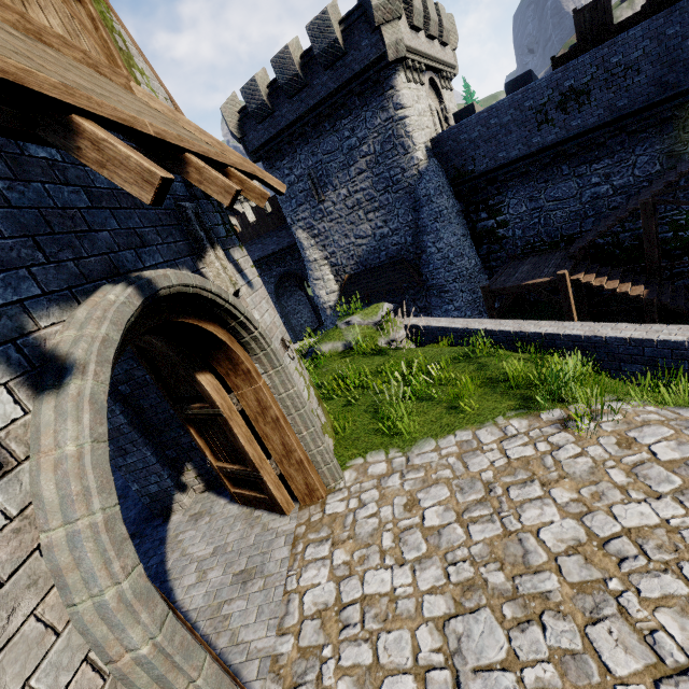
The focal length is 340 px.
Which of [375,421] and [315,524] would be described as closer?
[315,524]

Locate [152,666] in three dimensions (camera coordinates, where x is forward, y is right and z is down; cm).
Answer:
(177, -99, 166)

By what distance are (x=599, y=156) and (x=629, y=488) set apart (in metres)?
16.3

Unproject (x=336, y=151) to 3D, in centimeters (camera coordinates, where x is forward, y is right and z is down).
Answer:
(1911, -45, -1072)

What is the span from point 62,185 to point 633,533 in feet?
19.2

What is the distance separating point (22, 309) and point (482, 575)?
4454mm

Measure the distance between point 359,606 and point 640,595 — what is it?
2.59 meters

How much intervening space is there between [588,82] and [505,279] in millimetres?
7913

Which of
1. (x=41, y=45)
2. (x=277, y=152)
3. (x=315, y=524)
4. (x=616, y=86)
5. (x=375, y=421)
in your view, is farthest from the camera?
(x=277, y=152)

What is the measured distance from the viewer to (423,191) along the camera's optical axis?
1773 cm

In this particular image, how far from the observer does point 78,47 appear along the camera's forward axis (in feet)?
11.1

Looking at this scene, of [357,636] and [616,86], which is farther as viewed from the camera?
[616,86]

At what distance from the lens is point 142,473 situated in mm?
6410

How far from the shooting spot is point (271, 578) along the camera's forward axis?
4.49 meters

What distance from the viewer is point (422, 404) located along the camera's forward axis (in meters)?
6.70

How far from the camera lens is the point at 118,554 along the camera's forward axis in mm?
1726

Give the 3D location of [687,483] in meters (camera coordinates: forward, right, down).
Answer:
(3.55, 3.54, 1.44)

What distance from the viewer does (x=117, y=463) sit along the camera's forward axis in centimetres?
634

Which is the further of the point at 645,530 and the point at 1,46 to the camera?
the point at 645,530

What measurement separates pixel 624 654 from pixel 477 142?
19151mm

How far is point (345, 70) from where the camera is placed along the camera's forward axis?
54.2ft

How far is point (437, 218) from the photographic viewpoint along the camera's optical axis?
58.9 ft

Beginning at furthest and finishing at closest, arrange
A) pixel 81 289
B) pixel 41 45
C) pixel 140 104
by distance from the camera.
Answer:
pixel 140 104
pixel 41 45
pixel 81 289
